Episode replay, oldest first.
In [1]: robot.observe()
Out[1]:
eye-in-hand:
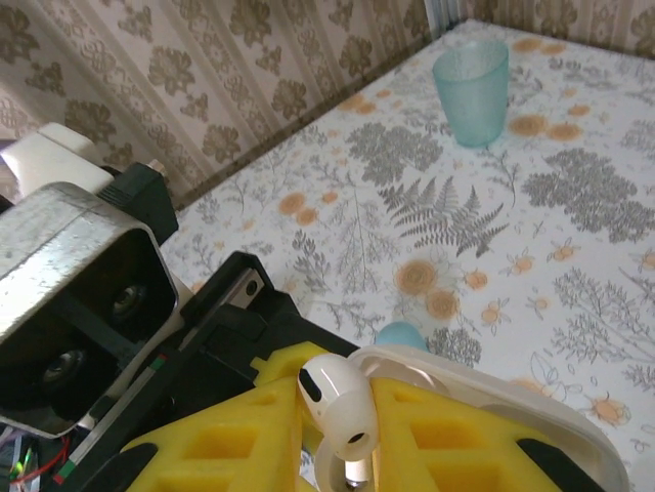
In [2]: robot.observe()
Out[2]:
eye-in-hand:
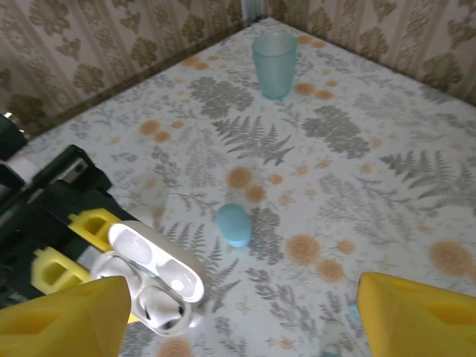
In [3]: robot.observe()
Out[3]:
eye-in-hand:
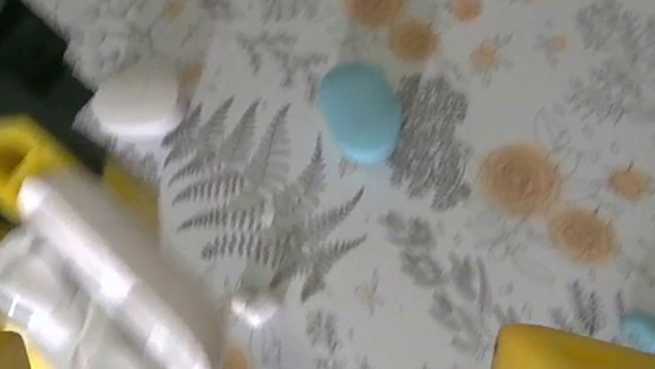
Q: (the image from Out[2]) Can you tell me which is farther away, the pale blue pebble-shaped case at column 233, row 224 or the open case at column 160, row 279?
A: pale blue pebble-shaped case
